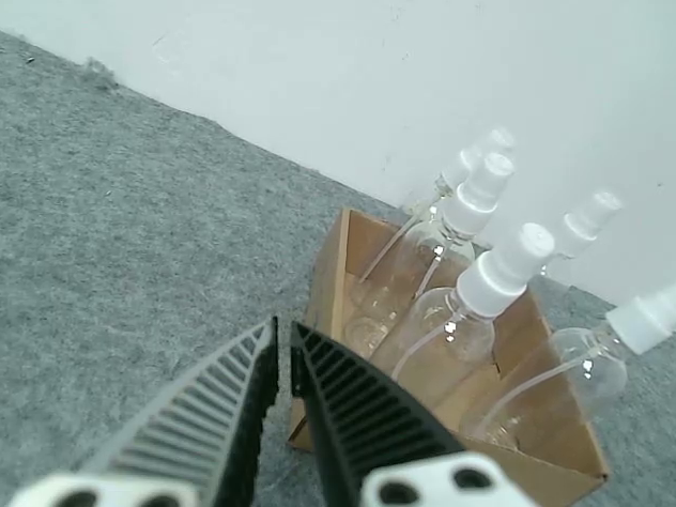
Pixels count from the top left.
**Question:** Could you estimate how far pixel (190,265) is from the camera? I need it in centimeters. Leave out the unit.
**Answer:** 35.0

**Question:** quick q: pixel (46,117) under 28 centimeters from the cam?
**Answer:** No

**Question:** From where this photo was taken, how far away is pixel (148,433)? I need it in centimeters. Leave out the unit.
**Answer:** 8.6

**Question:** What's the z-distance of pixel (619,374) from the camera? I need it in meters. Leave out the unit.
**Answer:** 0.252

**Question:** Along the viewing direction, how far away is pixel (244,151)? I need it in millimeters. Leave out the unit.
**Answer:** 509

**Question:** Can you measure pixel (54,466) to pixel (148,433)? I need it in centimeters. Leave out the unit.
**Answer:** 17.0

